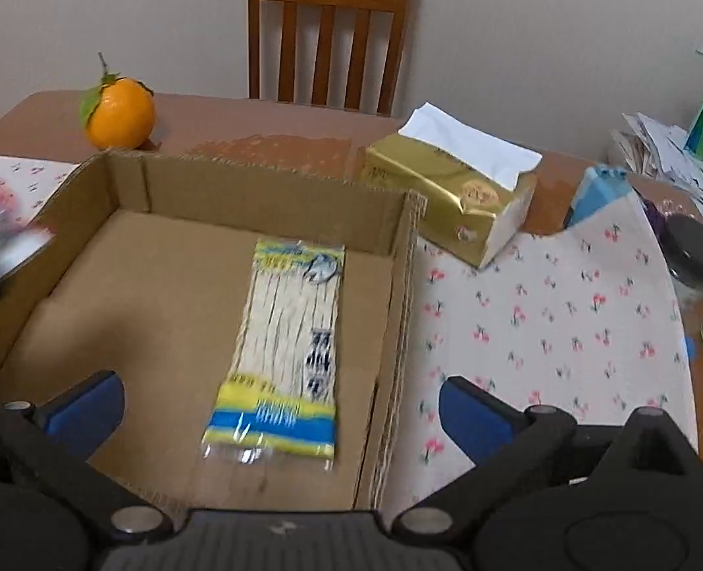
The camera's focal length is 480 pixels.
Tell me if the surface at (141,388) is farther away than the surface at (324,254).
no

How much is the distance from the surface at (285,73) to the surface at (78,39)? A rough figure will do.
670mm

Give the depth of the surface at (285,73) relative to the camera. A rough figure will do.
1107mm

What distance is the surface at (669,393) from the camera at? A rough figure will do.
319mm

